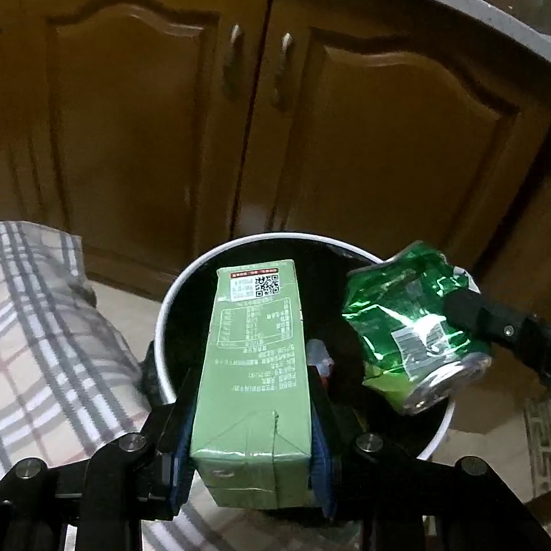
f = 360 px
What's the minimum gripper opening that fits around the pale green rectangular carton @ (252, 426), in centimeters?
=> about 3.1 cm
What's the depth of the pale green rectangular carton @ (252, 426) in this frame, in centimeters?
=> about 8.7 cm
